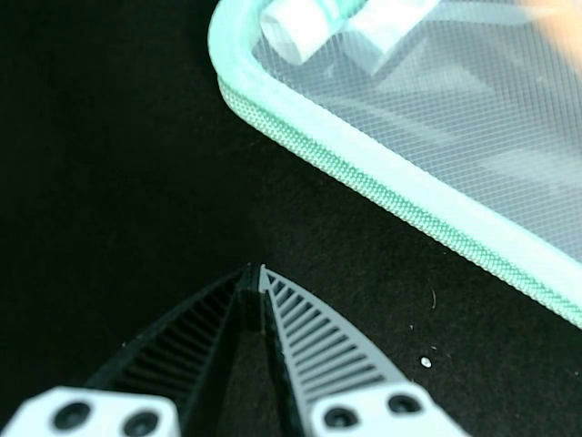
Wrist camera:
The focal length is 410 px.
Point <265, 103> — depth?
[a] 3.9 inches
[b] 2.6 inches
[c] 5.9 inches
[c] 5.9 inches
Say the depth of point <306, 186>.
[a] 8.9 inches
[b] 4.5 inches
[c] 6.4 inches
[c] 6.4 inches
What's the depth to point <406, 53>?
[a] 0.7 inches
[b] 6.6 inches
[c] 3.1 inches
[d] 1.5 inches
[b] 6.6 inches
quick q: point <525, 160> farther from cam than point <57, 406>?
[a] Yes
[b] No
[a] Yes
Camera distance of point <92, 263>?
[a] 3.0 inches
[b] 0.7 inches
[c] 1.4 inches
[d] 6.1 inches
[d] 6.1 inches
